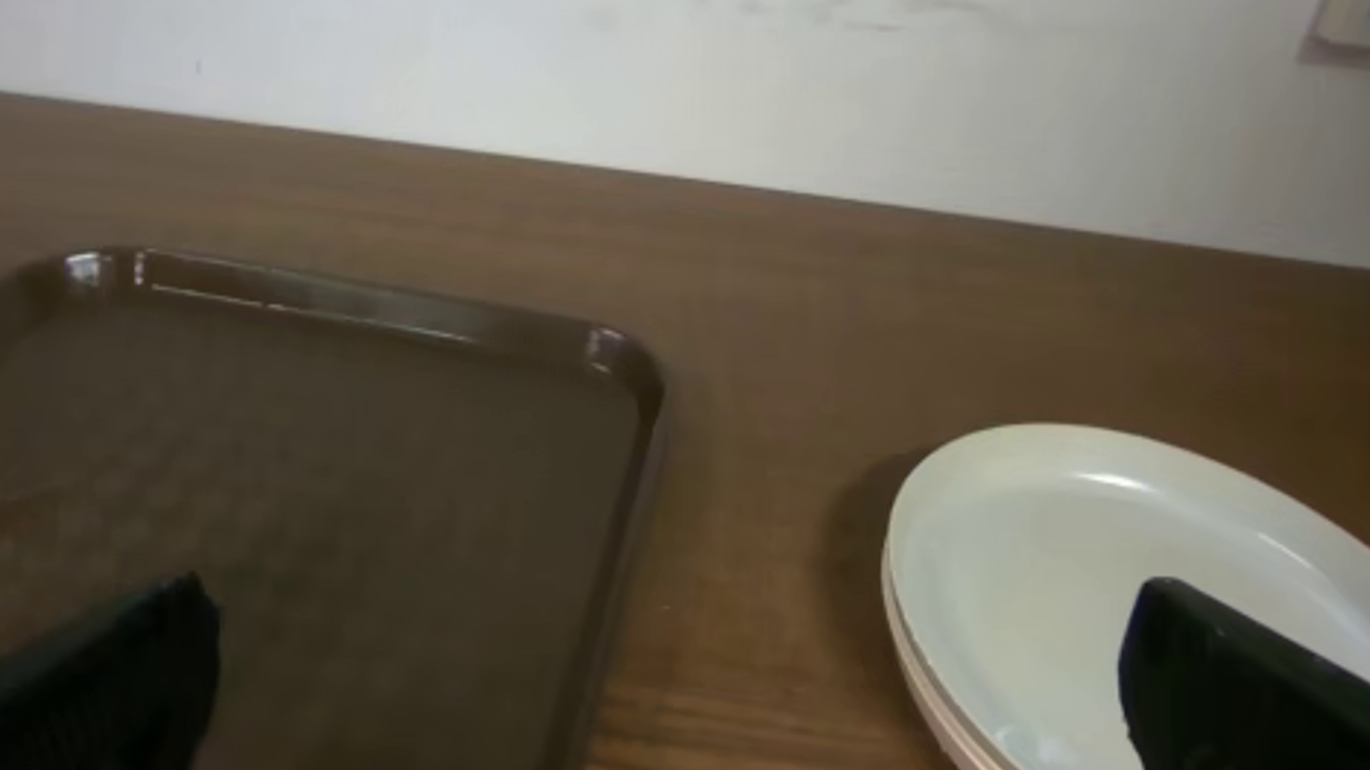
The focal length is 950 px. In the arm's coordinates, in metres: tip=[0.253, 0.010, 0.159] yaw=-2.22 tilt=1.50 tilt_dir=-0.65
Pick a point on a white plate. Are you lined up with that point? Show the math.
White plate: at (1046, 510)
Spot straight below the gripper: below the image
Gap right in the image ≈ 0.160 m
Gap up in the image ≈ 0.208 m
Image right, in the arm's axes = (cos(yaw), sin(yaw)) = (cos(-2.22), sin(-2.22)) = (-0.605, -0.797)
Image up, in the arm's axes = (-sin(yaw), cos(yaw)) = (0.797, -0.605)
Move = gap right × image right + gap up × image up = 0.160 × (-0.605, -0.797) + 0.208 × (0.797, -0.605) = (0.069, -0.253) m
New position = tip + move = (0.253, 0.010) + (0.069, -0.253) = (0.322, -0.243) m
Distance to move = √(0.069² + (-0.253)²) = 0.262 m
Lined up (within 0.02 m)? 0.262 ≥ 0.02, so no
